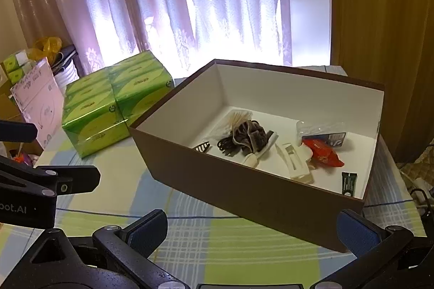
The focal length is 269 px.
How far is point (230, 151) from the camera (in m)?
0.47
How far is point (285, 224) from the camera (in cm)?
33.4
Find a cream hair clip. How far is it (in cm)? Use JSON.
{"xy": [295, 163], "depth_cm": 42.1}
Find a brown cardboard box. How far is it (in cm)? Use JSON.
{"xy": [250, 190], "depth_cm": 31.5}
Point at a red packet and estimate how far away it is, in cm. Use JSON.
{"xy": [322, 154], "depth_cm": 39.7}
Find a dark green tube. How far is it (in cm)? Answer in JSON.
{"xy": [349, 182], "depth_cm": 38.7}
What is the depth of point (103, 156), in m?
0.51
